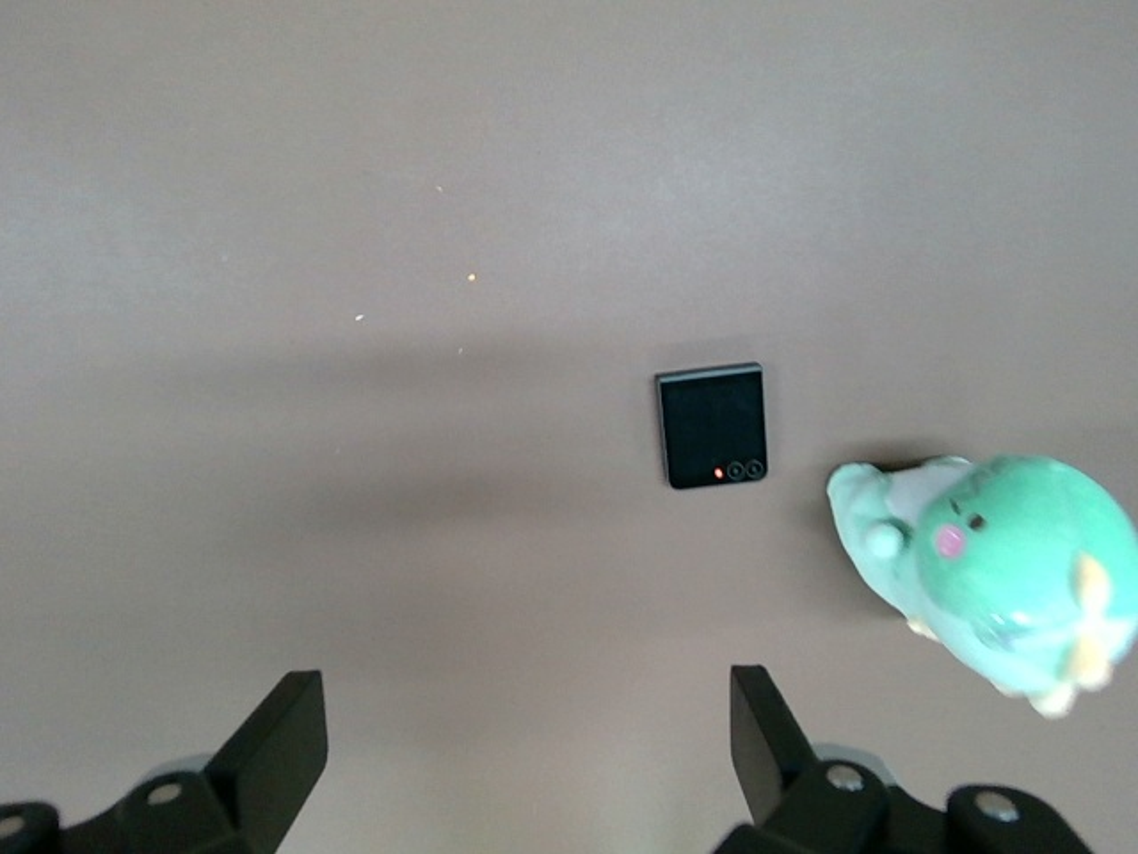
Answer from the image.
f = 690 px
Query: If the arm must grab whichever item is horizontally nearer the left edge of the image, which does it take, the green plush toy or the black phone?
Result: the black phone
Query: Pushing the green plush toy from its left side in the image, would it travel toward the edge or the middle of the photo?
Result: the edge
